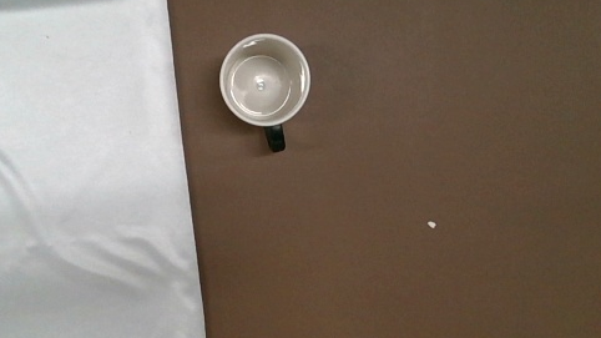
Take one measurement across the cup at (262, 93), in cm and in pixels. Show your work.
True span ≈ 10.3 cm
Edges: (240, 117), (301, 53)
Span in pixels = sqrt((301 - 240)^2 + (117 - 53)^2) = 88 px
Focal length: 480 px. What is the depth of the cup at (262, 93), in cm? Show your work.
Depth = focal length * true span / span in pixels = 480 * 10.3 / 88 = 56.2 cm
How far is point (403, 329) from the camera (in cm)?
63.4
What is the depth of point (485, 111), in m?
0.596
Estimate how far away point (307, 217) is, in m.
0.613
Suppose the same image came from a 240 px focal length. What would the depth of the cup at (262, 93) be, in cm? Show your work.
Depth = focal length * true span / span in pixels = 240 * 10.3 / 88 = 28.1 cm
